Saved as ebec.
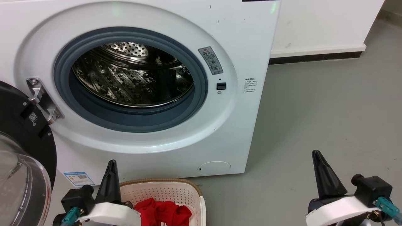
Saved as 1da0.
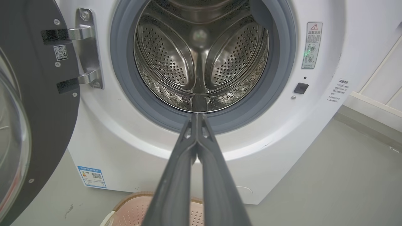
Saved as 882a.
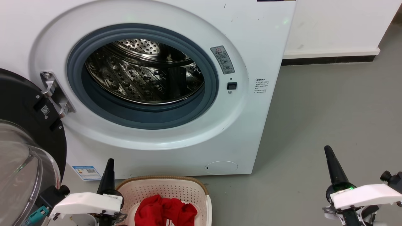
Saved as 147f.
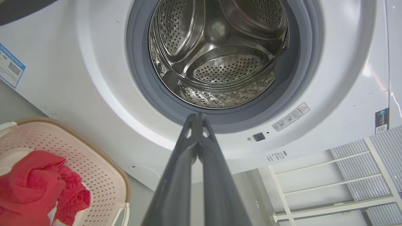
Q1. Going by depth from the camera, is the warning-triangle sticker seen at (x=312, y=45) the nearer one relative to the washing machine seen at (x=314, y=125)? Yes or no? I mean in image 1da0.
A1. Yes

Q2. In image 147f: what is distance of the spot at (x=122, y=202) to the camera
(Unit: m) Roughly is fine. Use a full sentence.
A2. The depth at the spot at (x=122, y=202) is 0.38 meters.

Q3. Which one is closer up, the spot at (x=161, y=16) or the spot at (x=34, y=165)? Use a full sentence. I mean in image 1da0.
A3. The spot at (x=161, y=16) and the spot at (x=34, y=165) differ in depth, and the closer of them is the spot at (x=34, y=165).

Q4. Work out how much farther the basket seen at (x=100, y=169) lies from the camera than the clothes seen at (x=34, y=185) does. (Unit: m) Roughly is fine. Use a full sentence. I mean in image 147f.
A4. The difference in camera distance, the basket seen at (x=100, y=169) minus the clothes seen at (x=34, y=185), is 0.13 meters.

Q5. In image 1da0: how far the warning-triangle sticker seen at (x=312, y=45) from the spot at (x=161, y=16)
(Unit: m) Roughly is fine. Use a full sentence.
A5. Measured point to point, the warning-triangle sticker seen at (x=312, y=45) and the spot at (x=161, y=16) are 0.53 meters apart.

